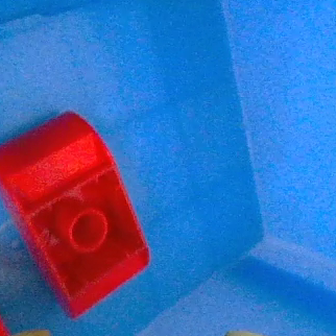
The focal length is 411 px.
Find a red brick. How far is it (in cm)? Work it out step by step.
Position in the image: (69, 213)
Edges: (32, 130), (117, 287)
Apparent span = √((117 - 32)² + (287 - 130)²) = 179 px
Physical span ≈ 5.6 cm
Depth = focal length × physical span / apparent span = 411 × 5.6 / 179 = 12.9 cm
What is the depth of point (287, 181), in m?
0.17
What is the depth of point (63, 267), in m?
0.13
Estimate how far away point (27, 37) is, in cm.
12.3
